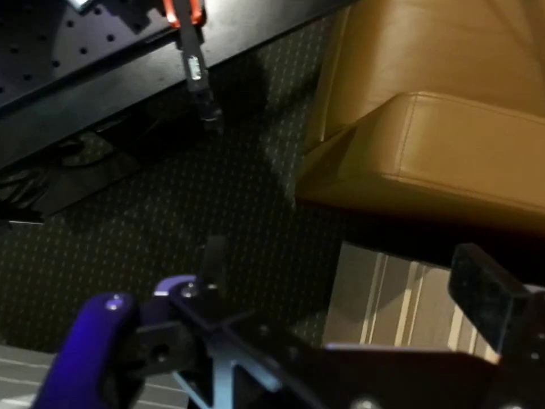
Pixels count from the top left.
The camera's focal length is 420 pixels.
Prompt: Estimate the true distance between the spot at (129, 163) and the spot at (202, 73). (in inches) Format: JSON
Response: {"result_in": 30.0}

Prompt: In terms of depth, which comes first from the camera: the spot at (431, 107) or the spot at (129, 163)? Format: JSON
Response: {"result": "spot at (431, 107)"}

Prompt: Which is further off, the spot at (306, 248) or the spot at (202, 73)? Format: JSON
Response: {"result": "spot at (306, 248)"}

Prompt: Depth to the spot at (370, 323), please. (in inches) Format: JSON
Response: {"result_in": 30.4}

Prompt: whats closer to the camera the spot at (261, 174) or the spot at (192, 85)
Format: JSON
Response: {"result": "spot at (192, 85)"}

